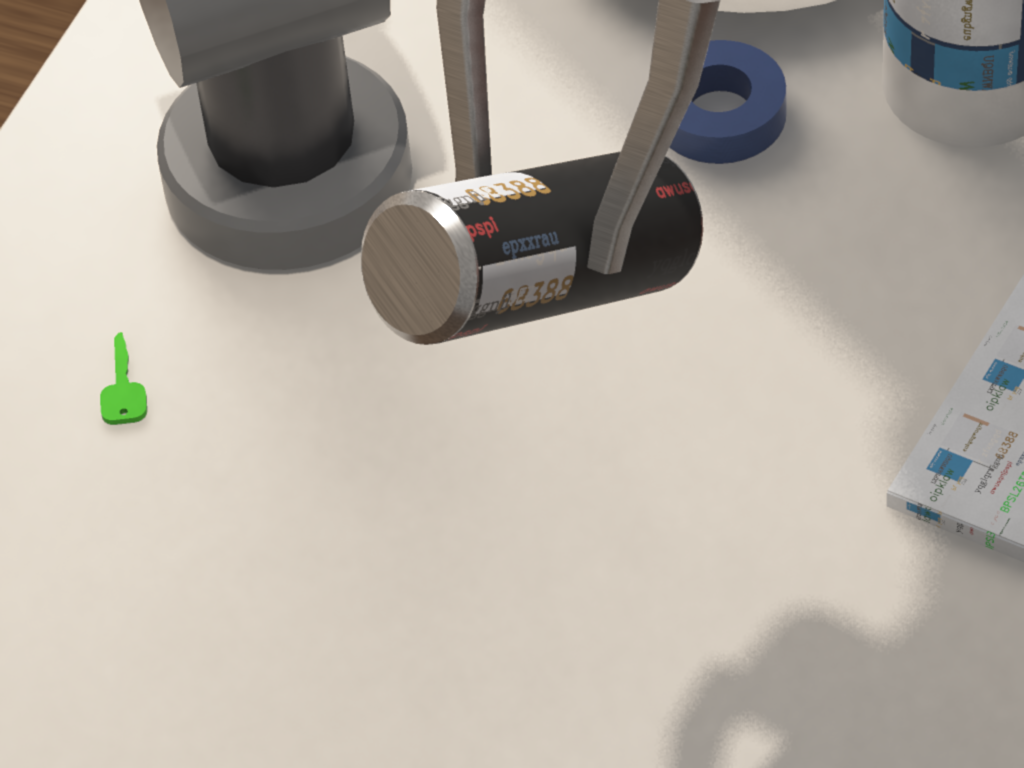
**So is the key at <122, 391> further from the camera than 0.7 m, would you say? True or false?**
true

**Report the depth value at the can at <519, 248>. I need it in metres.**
1.26 m

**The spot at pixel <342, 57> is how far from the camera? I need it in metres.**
1.75 m

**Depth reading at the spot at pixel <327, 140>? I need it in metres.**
1.76 m

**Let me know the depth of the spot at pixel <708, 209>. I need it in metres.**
1.79 m

